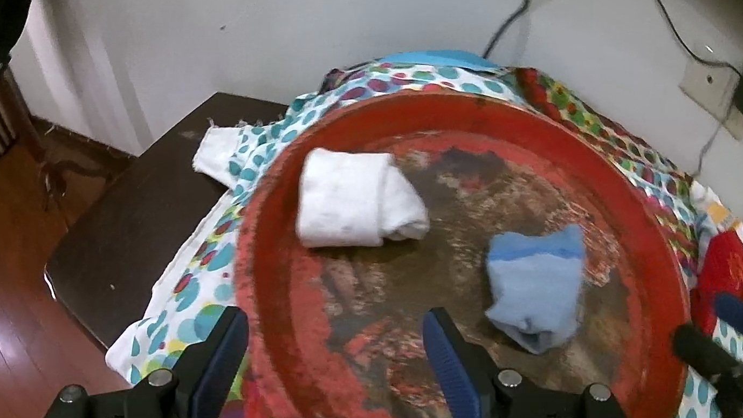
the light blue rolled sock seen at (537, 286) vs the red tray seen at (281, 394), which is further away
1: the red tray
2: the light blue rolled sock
2

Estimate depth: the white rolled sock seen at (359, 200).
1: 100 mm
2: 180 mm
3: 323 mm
2

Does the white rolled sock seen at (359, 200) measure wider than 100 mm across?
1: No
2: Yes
1

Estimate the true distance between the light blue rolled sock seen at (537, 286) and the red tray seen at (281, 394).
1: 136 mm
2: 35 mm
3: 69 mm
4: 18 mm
1

